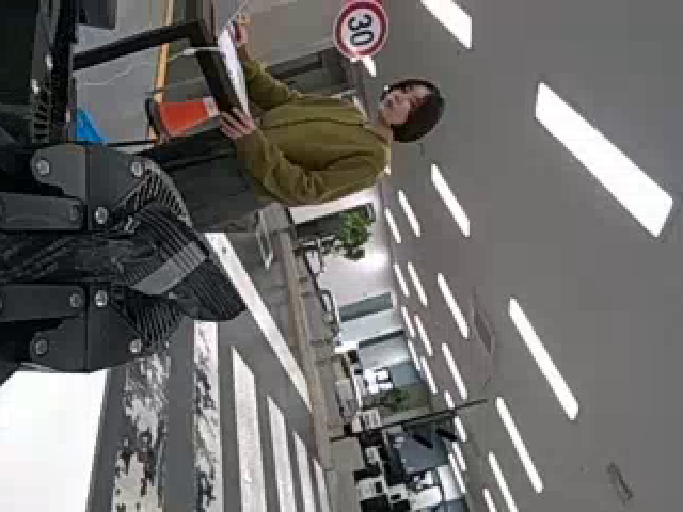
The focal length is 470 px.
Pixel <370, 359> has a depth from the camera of 28 ft.
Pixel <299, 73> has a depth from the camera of 27 ft.
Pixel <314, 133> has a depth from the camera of 5 ft.
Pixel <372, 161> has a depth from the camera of 5 ft.
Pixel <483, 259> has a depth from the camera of 18 ft.
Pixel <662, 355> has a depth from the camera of 9 ft.
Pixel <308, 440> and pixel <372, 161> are 17 ft apart.
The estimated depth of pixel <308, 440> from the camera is 20 ft.
